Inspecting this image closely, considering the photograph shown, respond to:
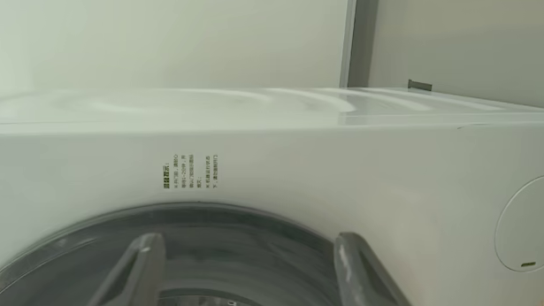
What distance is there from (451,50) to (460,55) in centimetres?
3.2

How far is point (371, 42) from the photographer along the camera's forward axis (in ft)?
3.81

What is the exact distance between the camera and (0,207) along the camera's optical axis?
35.7 centimetres

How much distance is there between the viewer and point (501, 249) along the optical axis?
47.2 cm

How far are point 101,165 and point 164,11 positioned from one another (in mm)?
704

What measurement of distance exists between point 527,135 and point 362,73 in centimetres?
74.1

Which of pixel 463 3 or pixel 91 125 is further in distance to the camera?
pixel 463 3

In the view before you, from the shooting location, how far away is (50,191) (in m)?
0.36

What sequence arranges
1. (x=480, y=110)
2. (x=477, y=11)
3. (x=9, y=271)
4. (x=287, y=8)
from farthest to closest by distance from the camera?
(x=287, y=8) > (x=477, y=11) > (x=480, y=110) > (x=9, y=271)

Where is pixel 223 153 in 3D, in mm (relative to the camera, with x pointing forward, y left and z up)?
(390, 43, -1)

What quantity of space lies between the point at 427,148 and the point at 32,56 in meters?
0.87

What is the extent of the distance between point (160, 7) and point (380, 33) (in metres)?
0.52

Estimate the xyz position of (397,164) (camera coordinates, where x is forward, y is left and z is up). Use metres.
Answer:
(0.428, -0.121, -0.012)

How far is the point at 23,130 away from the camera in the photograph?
0.35 meters

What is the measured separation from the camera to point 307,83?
1.11 meters

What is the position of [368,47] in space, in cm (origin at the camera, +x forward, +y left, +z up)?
(115.9, -24.1, 25.9)

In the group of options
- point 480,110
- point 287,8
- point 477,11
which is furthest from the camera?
point 287,8

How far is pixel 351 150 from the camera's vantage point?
16.37 inches

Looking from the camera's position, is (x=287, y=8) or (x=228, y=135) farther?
(x=287, y=8)

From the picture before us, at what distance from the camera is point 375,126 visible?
0.42 metres

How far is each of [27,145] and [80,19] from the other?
27.45 inches

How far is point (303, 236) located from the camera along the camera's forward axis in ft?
1.31

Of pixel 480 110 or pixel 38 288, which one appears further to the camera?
pixel 480 110
